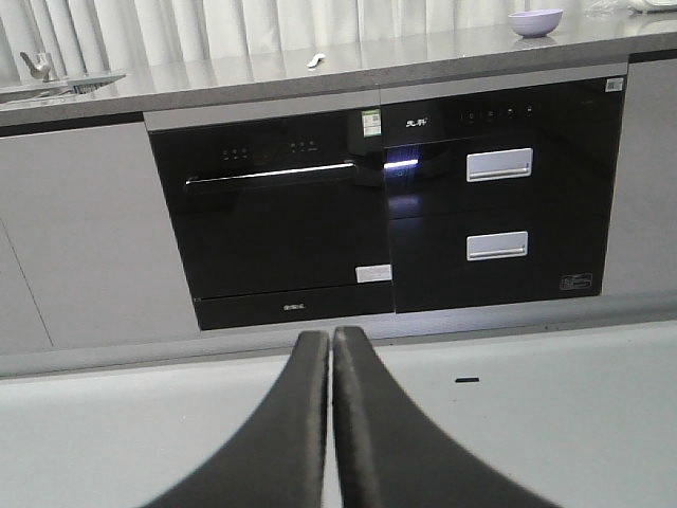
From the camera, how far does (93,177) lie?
4.500 ft

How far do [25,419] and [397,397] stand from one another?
1.691m

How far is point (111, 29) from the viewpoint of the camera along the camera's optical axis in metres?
1.852

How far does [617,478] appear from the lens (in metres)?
1.093

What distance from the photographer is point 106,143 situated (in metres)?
1.335

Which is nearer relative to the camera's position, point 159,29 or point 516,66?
point 516,66

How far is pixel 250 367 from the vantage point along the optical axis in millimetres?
1574

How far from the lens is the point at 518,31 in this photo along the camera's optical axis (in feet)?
4.514

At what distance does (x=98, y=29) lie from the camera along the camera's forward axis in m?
1.864

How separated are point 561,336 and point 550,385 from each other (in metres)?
0.228

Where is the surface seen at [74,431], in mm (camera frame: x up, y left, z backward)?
(-525, 661, -1415)

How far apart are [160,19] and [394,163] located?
106.5 centimetres

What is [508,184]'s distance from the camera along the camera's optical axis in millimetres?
1380

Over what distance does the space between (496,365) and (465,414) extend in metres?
0.214

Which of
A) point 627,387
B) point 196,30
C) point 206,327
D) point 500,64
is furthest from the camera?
point 196,30

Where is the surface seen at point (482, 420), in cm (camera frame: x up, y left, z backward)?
(-45.3, -38.3, -128.6)

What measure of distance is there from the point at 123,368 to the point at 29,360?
0.288 meters

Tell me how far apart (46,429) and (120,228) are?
0.572 metres

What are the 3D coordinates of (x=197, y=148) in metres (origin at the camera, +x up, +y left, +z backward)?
(0.214, 0.322, -1.342)

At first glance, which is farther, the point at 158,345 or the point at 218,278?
the point at 158,345

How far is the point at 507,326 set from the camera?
158.4cm

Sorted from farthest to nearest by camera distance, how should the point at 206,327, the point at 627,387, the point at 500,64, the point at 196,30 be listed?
the point at 196,30, the point at 206,327, the point at 627,387, the point at 500,64

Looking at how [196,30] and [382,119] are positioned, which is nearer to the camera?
[382,119]
